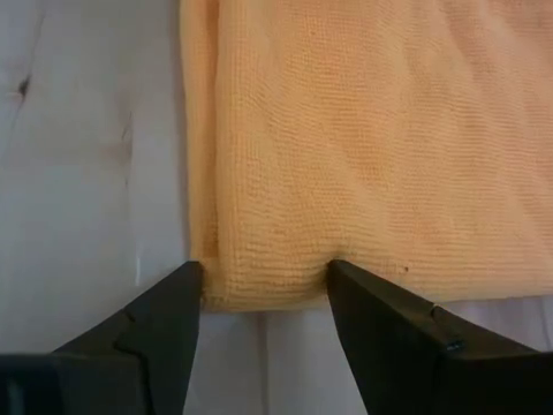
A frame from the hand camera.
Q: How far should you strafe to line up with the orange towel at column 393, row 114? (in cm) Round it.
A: right: 5 centimetres
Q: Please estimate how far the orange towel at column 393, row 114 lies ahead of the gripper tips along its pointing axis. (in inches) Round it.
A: 2 inches
